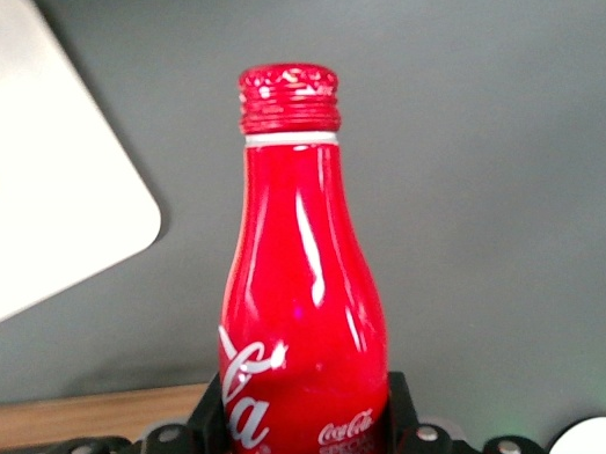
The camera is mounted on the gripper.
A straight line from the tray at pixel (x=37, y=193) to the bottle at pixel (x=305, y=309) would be 0.438 m long.
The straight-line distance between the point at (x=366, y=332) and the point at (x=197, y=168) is 0.383 m.
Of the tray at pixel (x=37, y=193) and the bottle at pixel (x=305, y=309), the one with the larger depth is the tray.
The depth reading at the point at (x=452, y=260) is 0.522 m.
